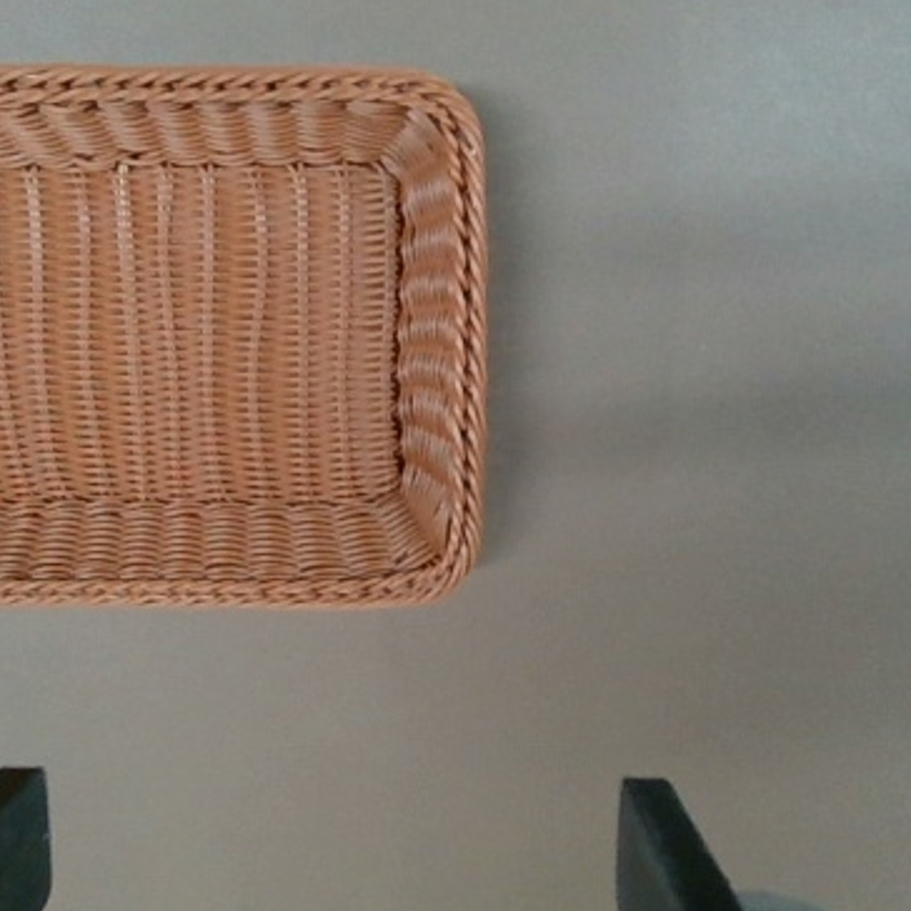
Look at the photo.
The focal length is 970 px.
What distance is the basket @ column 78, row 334 from the camera at in cm?

~49.4 centimeters

Does the basket lie on the left-hand or right-hand side of the gripper?

left

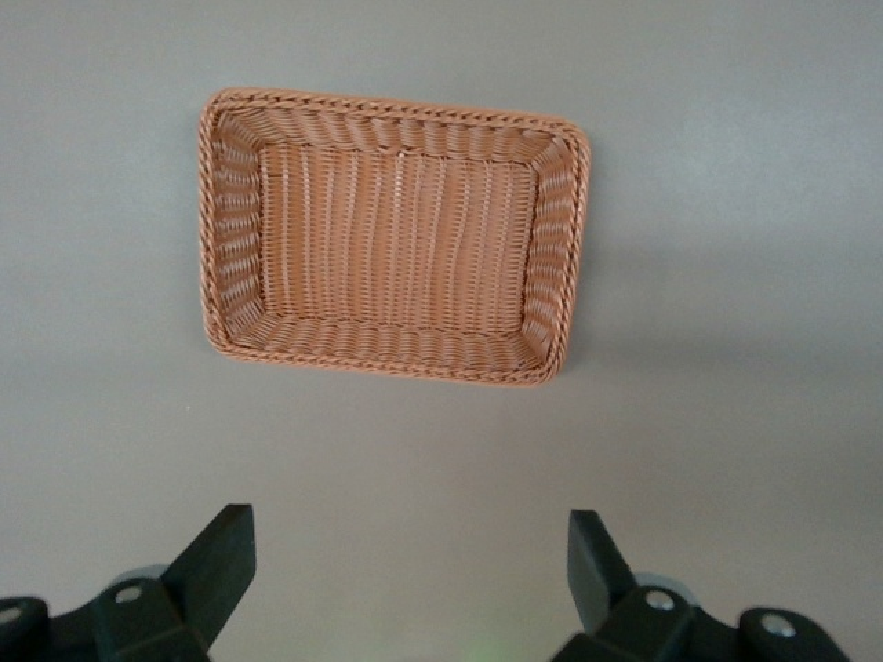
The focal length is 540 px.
What distance is the basket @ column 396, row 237 from the camera at in cm?

~54.0 centimeters

Does the basket lie on the left-hand or right-hand side of the gripper?

left

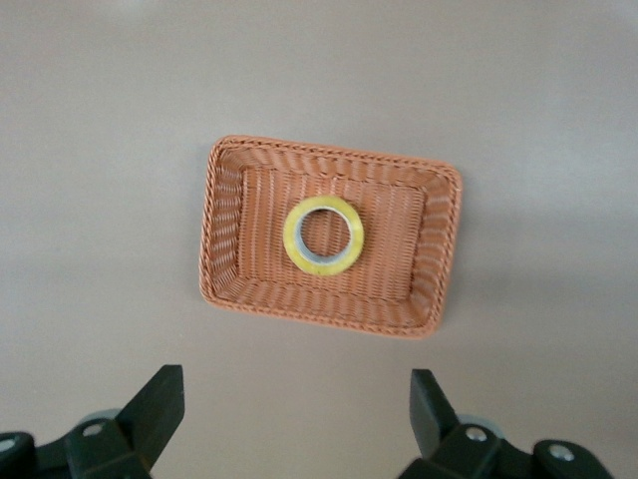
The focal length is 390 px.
What distance is the basket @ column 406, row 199 from the camera at in cm?

~56.9 centimeters

Does the basket lie on the left-hand or right-hand side of the gripper?

right

